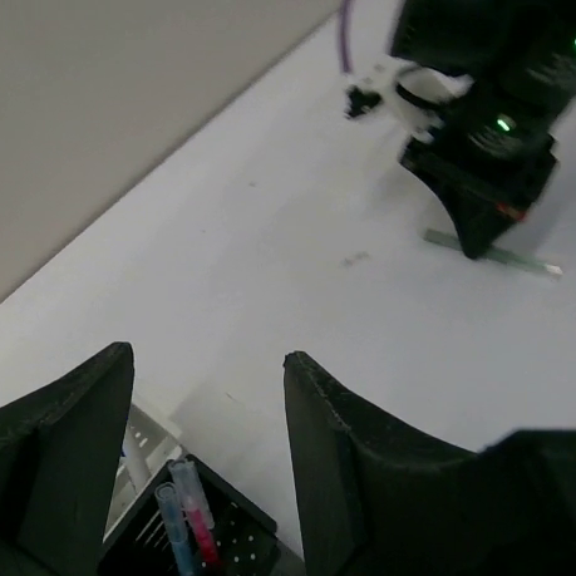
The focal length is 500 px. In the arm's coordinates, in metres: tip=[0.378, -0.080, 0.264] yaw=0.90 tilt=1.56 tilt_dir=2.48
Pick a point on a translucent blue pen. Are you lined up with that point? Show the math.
Translucent blue pen: at (171, 511)
Going straight down, the gripper lands at: (330, 547)
Error right in the image ~ -0.077 m
Error up in the image ~ 0.003 m
Image right, in the arm's axes = (cos(yaw), sin(yaw)) = (cos(0.90), sin(0.90)) = (0.622, 0.783)
Image up, in the arm's axes = (-sin(yaw), cos(yaw)) = (-0.783, 0.622)
Move = error right * image right + error up * image up = -0.077 * (0.622, 0.783) + 0.003 * (-0.783, 0.622) = (-0.050, -0.058) m
Target = tip + move = (0.378, -0.080) + (-0.050, -0.058) = (0.328, -0.138) m
Distance to move = sqrt((-0.050)**2 + (-0.058)**2) = 0.077 m
Lined up (within 0.02 m)? 0.077 >= 0.02, so no
